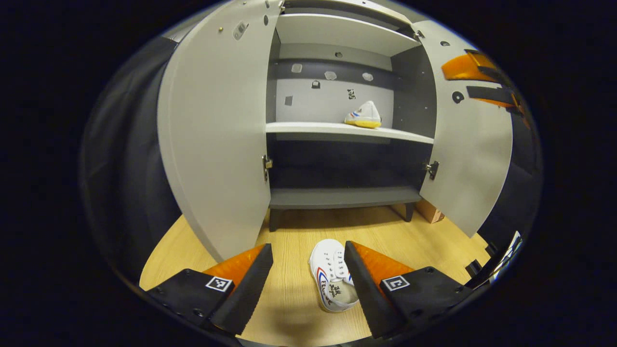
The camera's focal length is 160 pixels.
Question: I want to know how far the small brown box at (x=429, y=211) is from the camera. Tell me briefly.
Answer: 445 millimeters, roughly.

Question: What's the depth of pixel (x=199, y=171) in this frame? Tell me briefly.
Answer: Roughly 108 millimeters from the viewpoint.

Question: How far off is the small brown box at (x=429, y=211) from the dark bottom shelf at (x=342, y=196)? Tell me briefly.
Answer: ~382 millimeters

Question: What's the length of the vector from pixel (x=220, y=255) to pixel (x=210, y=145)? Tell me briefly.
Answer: About 130 millimeters apart.

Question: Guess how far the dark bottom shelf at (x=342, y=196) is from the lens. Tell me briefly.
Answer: It's roughly 415 millimeters from the lens.

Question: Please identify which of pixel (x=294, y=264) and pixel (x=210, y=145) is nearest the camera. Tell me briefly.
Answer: Pixel (x=210, y=145), by the look of it.

